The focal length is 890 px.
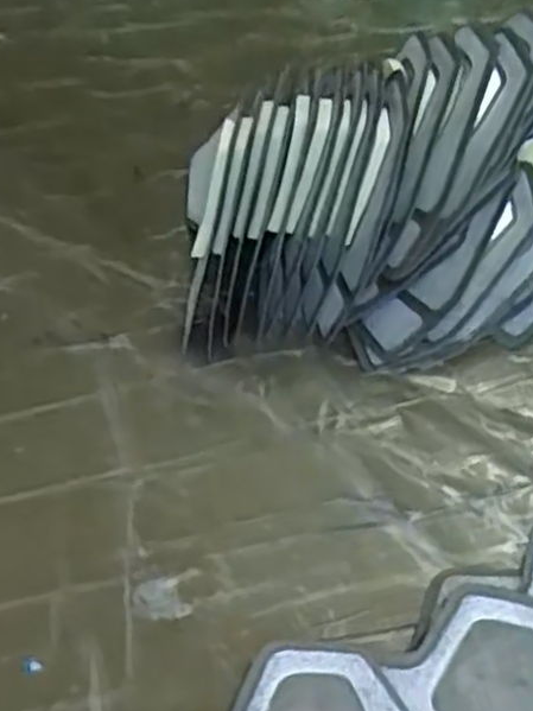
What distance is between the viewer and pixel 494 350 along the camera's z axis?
1.270 feet

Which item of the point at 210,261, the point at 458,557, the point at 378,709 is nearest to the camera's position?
the point at 378,709

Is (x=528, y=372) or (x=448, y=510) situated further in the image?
(x=528, y=372)

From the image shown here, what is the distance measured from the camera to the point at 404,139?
14.35 inches

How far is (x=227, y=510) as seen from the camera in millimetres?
347

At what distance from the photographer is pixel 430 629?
12.01 inches

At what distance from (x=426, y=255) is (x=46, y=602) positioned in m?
0.201

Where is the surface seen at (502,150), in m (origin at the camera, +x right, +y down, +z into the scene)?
(0.099, -0.086, 0.367)

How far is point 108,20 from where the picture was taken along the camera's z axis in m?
0.548

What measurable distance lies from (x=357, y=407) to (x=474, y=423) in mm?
49

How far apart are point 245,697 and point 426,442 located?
125mm

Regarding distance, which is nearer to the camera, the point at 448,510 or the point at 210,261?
the point at 448,510

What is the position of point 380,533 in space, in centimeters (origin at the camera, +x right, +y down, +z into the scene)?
(4.4, 6.9, 33.8)

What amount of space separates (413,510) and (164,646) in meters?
0.105

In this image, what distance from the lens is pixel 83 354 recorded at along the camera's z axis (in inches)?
15.70

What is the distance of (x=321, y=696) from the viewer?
0.293 metres

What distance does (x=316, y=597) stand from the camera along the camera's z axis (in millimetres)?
326

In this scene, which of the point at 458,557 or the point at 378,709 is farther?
the point at 458,557

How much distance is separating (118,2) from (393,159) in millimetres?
271

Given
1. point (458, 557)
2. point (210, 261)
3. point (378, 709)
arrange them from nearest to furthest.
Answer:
1. point (378, 709)
2. point (458, 557)
3. point (210, 261)

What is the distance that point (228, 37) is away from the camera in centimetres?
53.6

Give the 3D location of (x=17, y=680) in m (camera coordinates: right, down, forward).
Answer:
(-0.085, 0.113, 0.314)

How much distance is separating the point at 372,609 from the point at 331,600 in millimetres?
15
